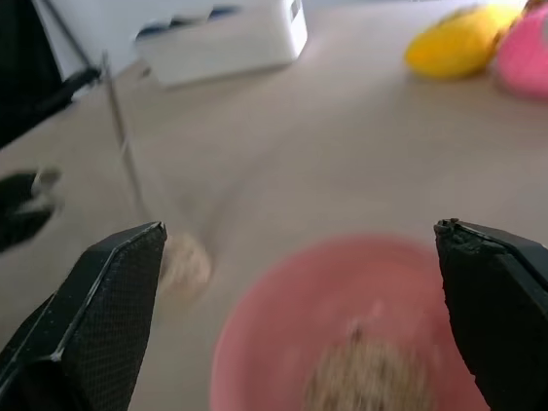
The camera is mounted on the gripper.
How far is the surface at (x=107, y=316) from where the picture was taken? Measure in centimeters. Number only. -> 6.5
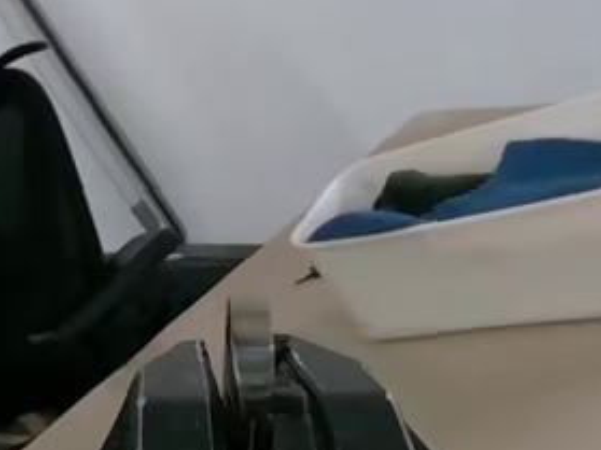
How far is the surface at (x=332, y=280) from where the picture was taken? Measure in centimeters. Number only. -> 54.1
